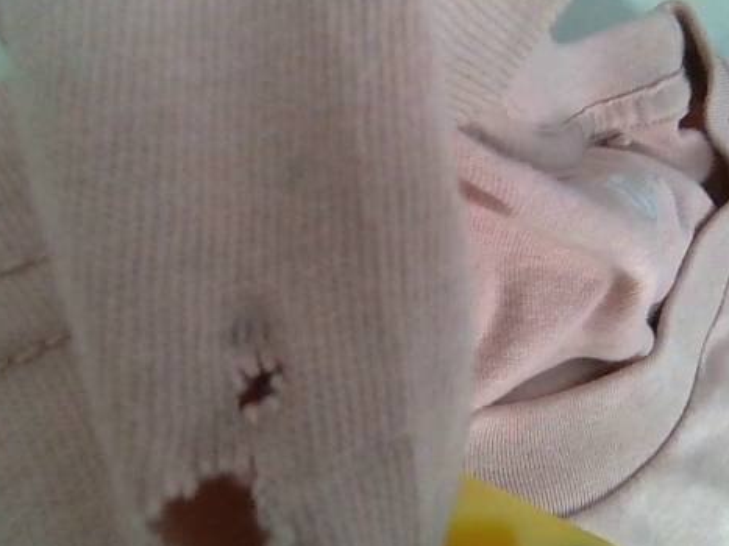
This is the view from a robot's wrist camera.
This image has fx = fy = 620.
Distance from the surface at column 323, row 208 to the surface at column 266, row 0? roughly 0.021 m
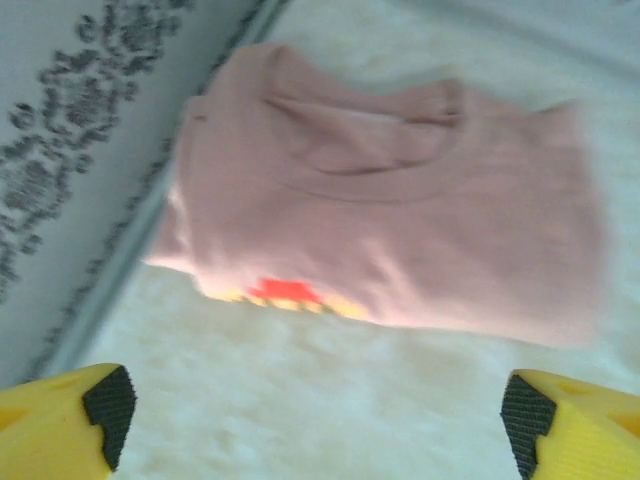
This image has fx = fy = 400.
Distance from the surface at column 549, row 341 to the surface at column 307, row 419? roughly 0.165 m
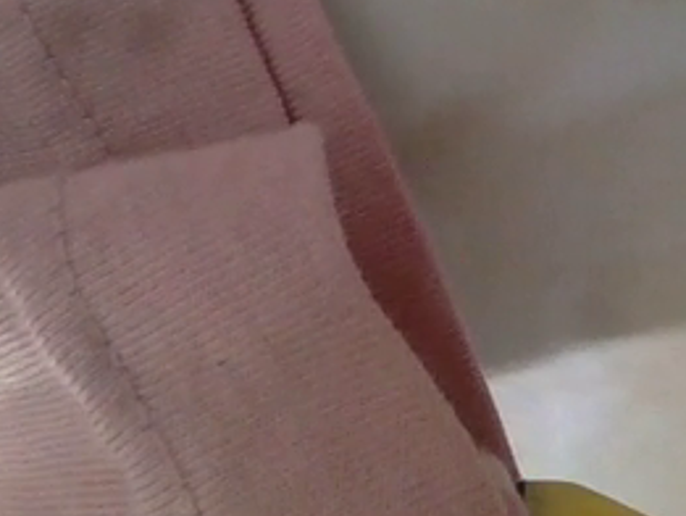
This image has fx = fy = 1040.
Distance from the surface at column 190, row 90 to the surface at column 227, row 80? roughly 0.004 m
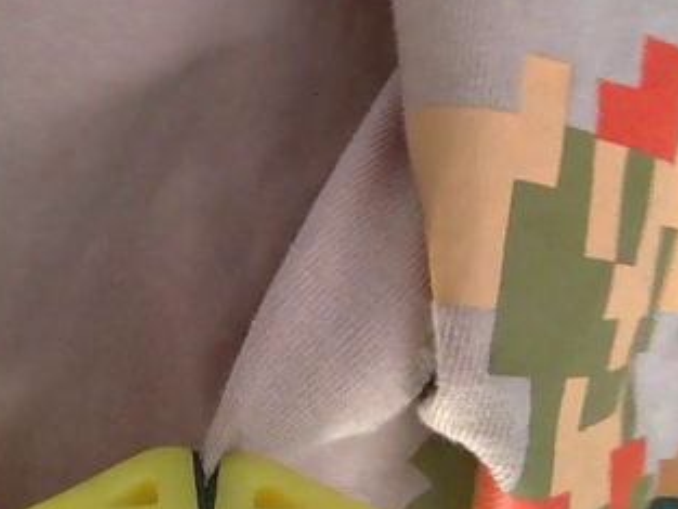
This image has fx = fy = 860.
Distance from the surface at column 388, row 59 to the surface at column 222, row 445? roughly 0.068 m
